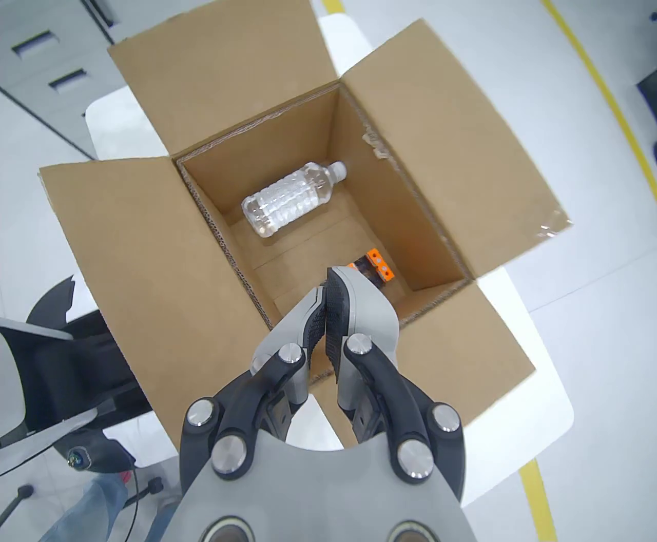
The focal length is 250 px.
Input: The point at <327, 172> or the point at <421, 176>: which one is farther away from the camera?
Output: point at <327, 172>
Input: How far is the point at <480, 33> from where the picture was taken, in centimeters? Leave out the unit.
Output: 131.7
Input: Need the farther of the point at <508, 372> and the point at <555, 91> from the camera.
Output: point at <555, 91>
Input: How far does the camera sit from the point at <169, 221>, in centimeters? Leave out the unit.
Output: 26.1
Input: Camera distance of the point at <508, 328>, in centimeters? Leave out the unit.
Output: 28.0
